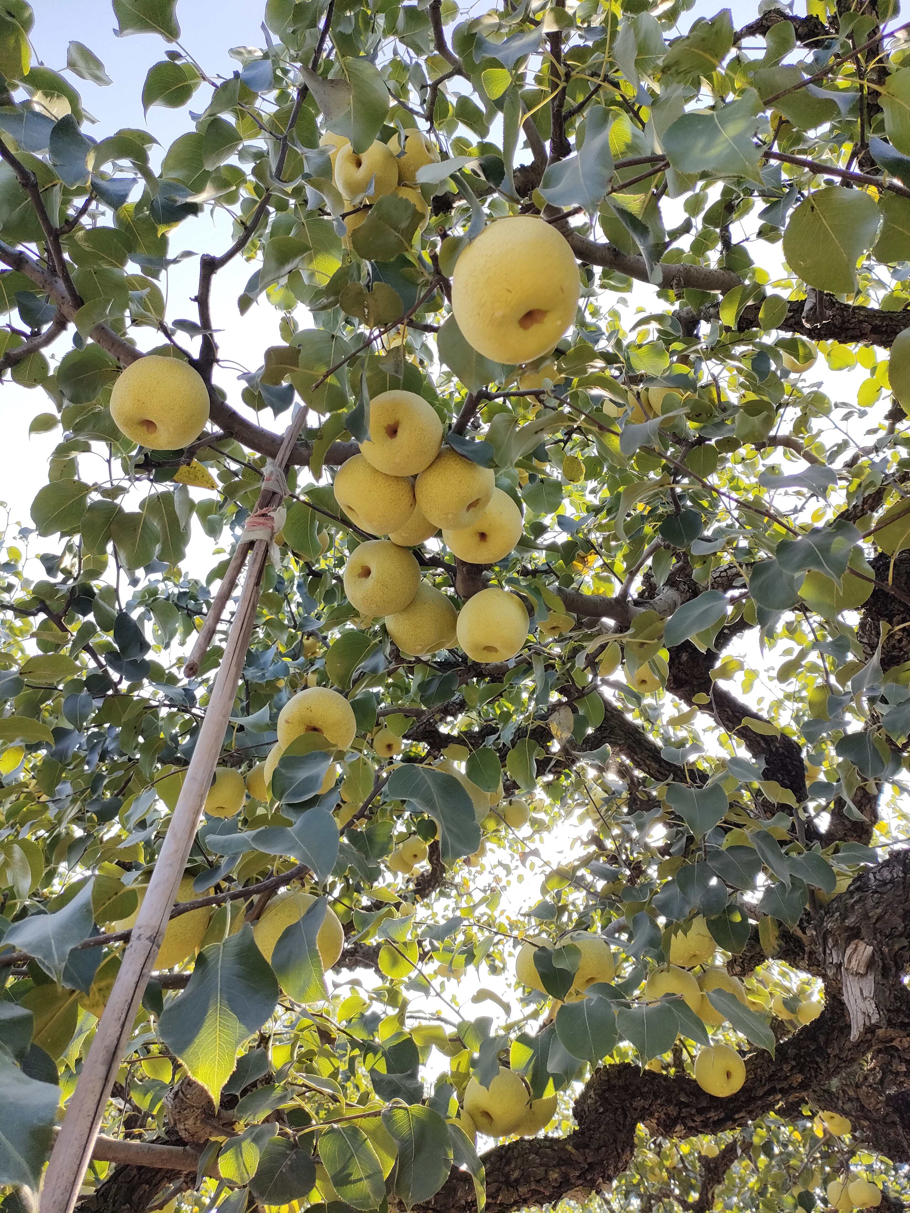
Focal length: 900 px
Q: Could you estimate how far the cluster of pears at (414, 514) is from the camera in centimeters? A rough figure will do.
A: Approx. 76 cm.
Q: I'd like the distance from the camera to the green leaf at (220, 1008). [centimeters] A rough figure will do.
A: Approx. 49 cm.
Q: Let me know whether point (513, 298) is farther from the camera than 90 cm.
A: No.
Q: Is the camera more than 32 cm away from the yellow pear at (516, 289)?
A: Yes.
